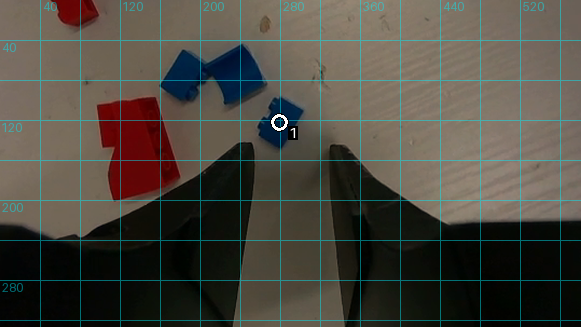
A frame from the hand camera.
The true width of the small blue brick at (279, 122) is 1.1 centimetres.
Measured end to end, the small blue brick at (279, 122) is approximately 1.7 centimetres.
